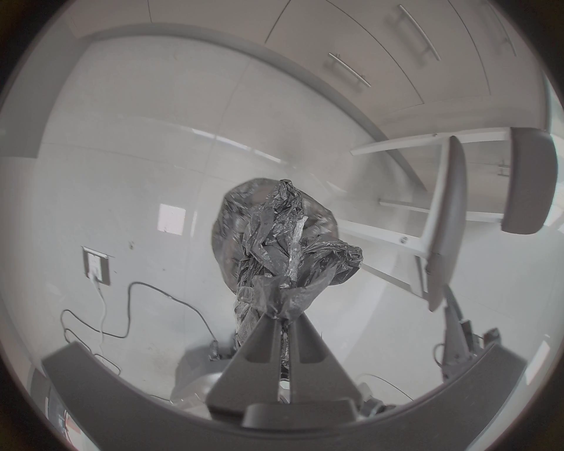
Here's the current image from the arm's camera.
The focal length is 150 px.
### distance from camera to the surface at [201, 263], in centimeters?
approximately 44.7 centimeters

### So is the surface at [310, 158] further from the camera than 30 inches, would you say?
no

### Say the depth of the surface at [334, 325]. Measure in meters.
approximately 0.805 meters

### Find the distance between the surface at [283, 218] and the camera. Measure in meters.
approximately 0.104 meters

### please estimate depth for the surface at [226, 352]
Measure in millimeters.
approximately 542 millimeters

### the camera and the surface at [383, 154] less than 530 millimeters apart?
no

